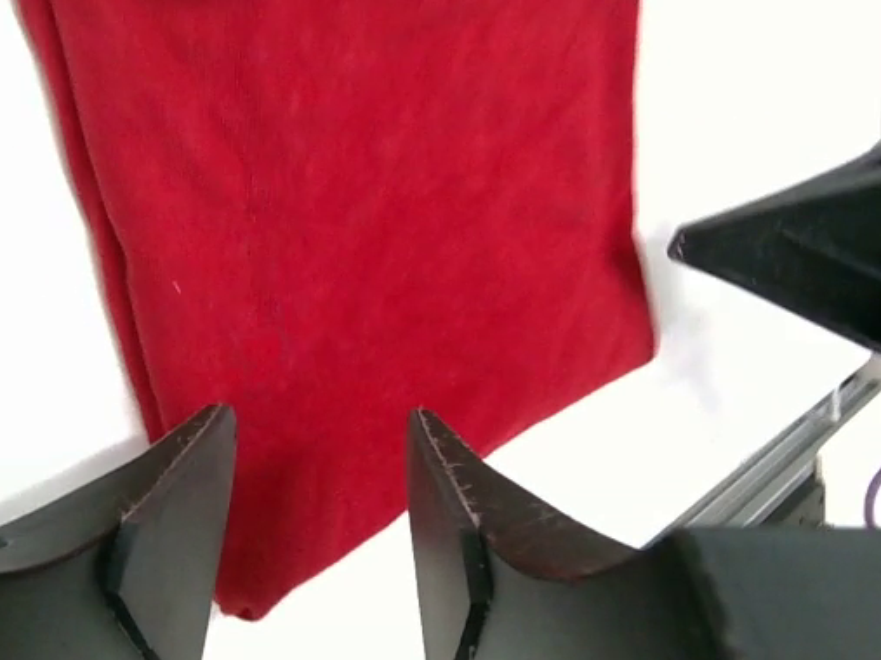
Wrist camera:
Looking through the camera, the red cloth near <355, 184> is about 207 millimeters away.
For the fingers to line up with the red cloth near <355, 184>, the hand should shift 9 millimeters right.
